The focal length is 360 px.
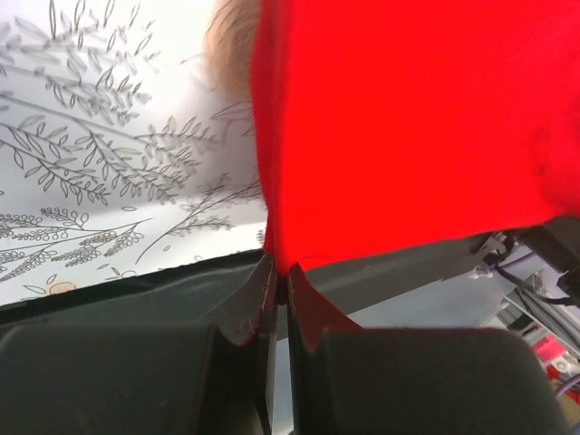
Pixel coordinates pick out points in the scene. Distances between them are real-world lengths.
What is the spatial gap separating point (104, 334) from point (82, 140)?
0.368 feet

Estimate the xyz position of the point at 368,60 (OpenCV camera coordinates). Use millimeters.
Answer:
(34, -64, 140)

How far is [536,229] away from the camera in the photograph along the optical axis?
409 millimetres

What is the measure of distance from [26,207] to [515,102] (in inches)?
8.96

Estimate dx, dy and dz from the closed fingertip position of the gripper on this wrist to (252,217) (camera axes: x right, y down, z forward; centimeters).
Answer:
(-1.5, -2.0, 4.3)

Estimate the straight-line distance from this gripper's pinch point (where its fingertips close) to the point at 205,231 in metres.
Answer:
0.05

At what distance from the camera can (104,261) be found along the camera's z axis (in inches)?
6.52

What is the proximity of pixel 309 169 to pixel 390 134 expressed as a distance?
0.136ft

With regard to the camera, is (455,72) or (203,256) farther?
(203,256)

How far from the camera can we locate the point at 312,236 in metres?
0.19

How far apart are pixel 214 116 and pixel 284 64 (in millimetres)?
34

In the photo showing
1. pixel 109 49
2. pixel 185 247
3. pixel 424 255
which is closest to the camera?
pixel 109 49

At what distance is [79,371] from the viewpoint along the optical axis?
31 mm

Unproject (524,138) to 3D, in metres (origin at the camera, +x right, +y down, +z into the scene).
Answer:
(0.138, -0.047, 0.200)

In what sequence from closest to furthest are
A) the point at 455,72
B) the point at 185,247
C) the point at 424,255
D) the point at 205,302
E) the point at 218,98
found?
the point at 218,98 < the point at 455,72 < the point at 185,247 < the point at 205,302 < the point at 424,255

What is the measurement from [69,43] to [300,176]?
0.325 feet

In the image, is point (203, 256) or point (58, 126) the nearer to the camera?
point (58, 126)

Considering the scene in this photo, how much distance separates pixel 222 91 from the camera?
0.14m

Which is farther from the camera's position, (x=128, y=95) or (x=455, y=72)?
(x=455, y=72)

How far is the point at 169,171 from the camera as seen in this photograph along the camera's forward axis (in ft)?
0.49

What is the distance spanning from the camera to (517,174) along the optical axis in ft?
0.71

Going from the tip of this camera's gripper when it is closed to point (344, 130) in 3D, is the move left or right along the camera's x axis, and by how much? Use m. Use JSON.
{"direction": "right", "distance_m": 0.029}

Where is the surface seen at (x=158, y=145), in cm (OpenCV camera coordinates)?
(-4.9, -2.9, 13.8)

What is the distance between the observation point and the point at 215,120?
14.2 centimetres

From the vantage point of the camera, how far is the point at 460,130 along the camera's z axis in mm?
179

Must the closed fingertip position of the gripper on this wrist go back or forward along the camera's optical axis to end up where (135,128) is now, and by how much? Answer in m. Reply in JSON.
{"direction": "back", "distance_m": 0.020}

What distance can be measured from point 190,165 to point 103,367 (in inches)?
5.05
